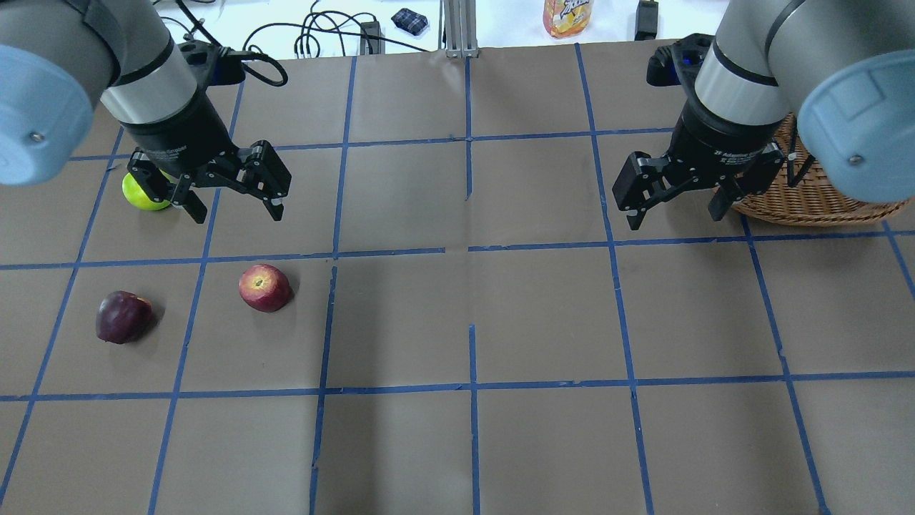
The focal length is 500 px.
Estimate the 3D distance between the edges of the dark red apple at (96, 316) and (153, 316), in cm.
7.9
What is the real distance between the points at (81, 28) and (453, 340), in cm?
62.2
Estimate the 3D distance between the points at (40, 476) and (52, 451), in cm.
3.7
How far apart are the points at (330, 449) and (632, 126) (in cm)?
79.8
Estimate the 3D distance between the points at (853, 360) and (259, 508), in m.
0.927
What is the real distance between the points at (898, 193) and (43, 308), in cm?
115.6
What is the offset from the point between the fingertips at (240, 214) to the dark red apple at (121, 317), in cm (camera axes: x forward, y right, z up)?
20.8, -28.1, -14.7
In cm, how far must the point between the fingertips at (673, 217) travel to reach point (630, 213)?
6.2
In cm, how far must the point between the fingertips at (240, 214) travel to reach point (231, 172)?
9.0
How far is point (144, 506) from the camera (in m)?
0.741
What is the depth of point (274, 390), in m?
0.800
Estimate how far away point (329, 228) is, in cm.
91.5
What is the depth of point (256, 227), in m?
0.930
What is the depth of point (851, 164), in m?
0.249
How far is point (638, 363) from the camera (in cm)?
78.9
